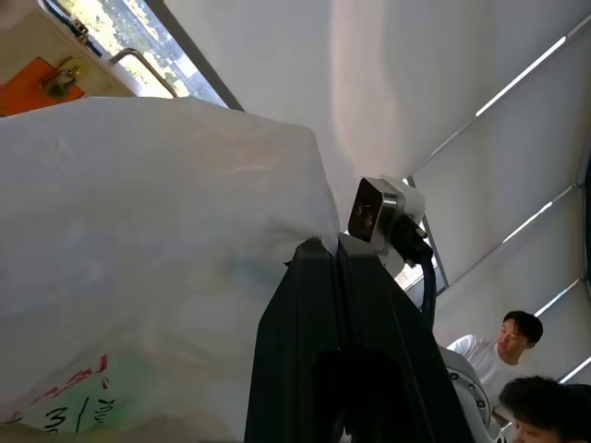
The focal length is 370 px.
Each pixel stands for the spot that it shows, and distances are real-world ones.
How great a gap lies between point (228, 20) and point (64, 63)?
24.10 inches

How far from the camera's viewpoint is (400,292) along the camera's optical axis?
7.3cm

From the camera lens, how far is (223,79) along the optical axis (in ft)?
3.081

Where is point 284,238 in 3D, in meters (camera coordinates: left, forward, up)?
(0.003, 0.105, -0.004)

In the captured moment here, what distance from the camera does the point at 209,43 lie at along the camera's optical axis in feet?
2.858

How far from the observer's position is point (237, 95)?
0.984 metres

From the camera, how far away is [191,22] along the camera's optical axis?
2.716 feet

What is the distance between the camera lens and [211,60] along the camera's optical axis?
0.897 m

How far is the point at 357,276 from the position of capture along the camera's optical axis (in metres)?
0.075

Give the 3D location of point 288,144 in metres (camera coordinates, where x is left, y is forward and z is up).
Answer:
(0.002, 0.121, 0.026)

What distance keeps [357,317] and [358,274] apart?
0.037ft

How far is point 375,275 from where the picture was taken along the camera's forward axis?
7.6 centimetres

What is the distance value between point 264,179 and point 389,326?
6.4cm

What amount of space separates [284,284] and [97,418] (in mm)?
155

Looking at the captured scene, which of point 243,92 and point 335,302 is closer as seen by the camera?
point 335,302

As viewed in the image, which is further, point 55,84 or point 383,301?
point 55,84

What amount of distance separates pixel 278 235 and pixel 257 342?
0.134 feet

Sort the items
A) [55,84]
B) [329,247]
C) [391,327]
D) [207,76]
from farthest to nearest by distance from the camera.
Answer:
[207,76]
[55,84]
[329,247]
[391,327]

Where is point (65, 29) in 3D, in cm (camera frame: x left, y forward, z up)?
(20.9, 32.9, 17.8)

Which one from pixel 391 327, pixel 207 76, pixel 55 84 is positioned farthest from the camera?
pixel 207 76

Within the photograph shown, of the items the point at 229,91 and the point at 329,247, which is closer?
the point at 329,247

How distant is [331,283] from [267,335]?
1.7 cm

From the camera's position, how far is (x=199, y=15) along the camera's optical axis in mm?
824
